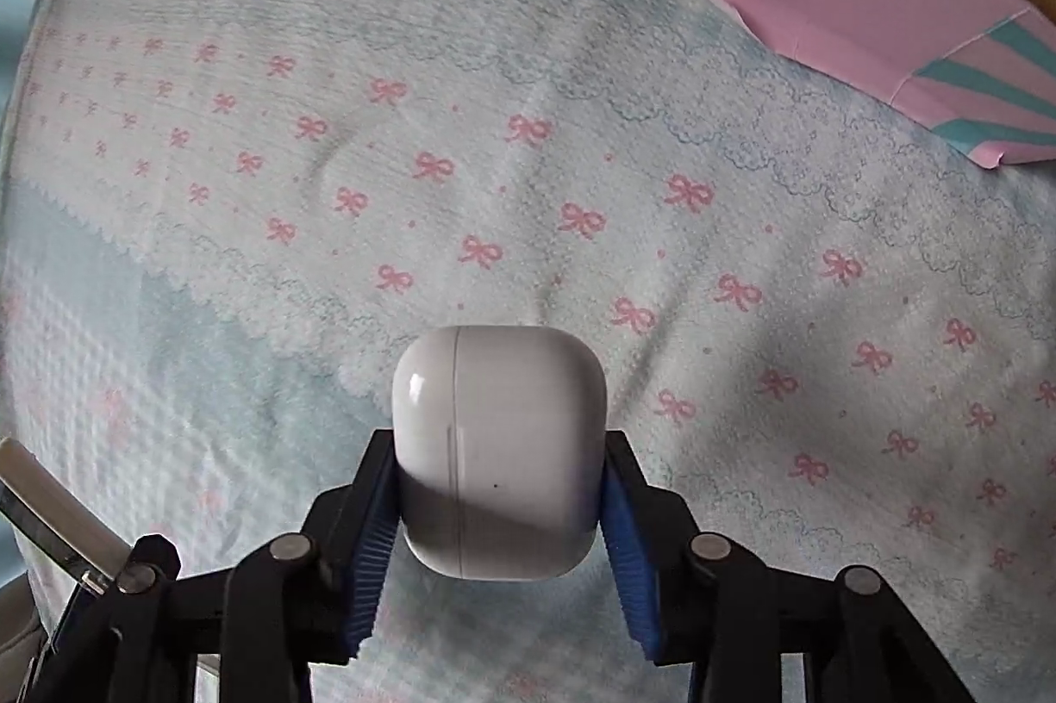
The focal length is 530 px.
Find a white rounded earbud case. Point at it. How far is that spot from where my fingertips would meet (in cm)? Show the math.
Where the fingertips would meet: pixel (500, 459), depth ~ 12.9 cm
White rounded earbud case: pixel (501, 413), depth ~ 10.1 cm
Ahead = object depth - fingertip depth = 10.1 - 12.9 = -2.8 cm
Right of the fingertips ~ 0.0 cm
Down from the fingertips ~ -1.7 cm
Total distance = sqrt(ahead**2 + right**2 + down**2) = sqrt((-2.8)**2 + 0.0**2 + (-1.7)**2) = 3.3 cm
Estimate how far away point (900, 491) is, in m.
0.165
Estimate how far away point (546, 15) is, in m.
0.187
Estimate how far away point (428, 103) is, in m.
0.207
